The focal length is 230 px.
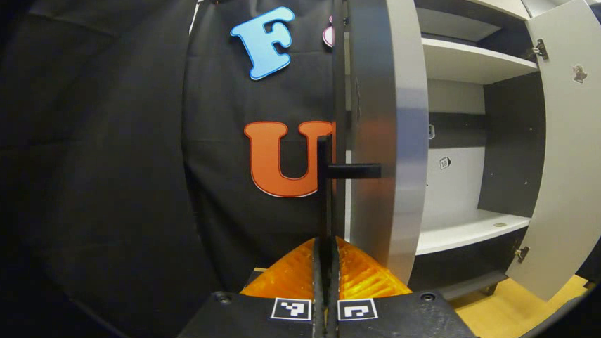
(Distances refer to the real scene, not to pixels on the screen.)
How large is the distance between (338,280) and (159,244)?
0.789 metres

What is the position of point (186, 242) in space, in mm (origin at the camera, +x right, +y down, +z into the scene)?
(-449, 333, 759)

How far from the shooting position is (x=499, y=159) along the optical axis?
1.373ft

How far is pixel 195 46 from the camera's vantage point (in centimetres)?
67.3

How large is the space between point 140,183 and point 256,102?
1.637ft

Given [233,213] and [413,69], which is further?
[233,213]

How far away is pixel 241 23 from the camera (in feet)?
2.135

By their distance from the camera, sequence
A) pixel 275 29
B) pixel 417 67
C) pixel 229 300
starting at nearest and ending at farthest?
pixel 229 300, pixel 417 67, pixel 275 29

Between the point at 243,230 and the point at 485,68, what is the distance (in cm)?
89.9

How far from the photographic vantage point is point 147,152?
61.3 centimetres

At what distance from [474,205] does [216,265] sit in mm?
983

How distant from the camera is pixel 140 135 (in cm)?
58.1

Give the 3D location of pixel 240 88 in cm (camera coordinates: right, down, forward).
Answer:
(-21.1, -30.3, 69.9)

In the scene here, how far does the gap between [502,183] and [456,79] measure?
33.6 cm

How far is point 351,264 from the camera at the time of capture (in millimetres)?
113

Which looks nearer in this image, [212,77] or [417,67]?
[417,67]

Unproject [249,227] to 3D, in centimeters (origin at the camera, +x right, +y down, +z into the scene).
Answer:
(-18.6, 24.2, 78.0)

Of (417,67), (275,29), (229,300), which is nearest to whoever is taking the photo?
(229,300)

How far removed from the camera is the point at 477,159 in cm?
49.7

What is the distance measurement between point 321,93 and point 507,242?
733mm

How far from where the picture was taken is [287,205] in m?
0.754

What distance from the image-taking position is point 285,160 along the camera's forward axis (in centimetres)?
72.7

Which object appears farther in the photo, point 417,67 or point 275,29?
point 275,29
